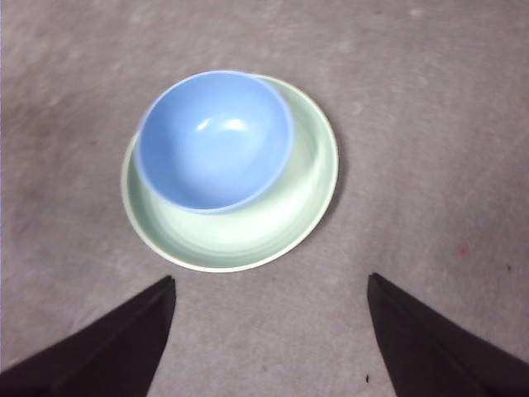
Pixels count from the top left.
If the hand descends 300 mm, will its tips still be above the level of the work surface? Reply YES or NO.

NO

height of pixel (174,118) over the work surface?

About 29 mm

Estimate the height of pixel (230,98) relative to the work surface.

About 27 mm

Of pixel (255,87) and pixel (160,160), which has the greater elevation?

Pixel (255,87)

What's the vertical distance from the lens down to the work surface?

About 335 mm

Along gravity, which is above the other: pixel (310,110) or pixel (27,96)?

Pixel (310,110)

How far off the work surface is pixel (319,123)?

About 20 mm

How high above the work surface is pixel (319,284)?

About 0 mm

